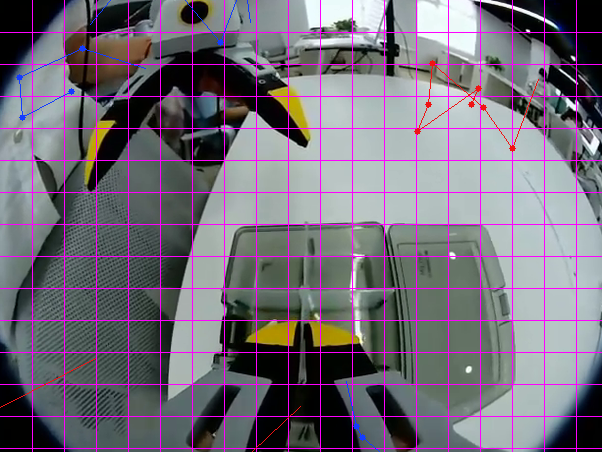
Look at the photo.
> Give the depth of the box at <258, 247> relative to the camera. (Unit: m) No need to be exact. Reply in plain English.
The z-distance from the camera to the box at <258, 247> is 0.17 m.
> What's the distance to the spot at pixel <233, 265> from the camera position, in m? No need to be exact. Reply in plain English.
The depth of the spot at pixel <233, 265> is 0.15 m.
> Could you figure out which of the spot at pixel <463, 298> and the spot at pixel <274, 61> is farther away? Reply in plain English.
Comparing how far the spot at pixel <463, 298> and the spot at pixel <274, 61> are from the camera, the farther is the spot at pixel <274, 61>.
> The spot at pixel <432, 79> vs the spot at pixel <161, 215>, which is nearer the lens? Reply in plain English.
Comparing how far the spot at pixel <432, 79> and the spot at pixel <161, 215> are from the camera, the nearer is the spot at pixel <161, 215>.
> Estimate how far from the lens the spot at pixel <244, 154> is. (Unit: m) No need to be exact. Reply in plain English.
The camera's distance to the spot at pixel <244, 154> comes out to 0.30 m.
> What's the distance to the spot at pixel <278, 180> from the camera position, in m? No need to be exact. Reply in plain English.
By my estimate, the spot at pixel <278, 180> is 0.26 m from the camera.
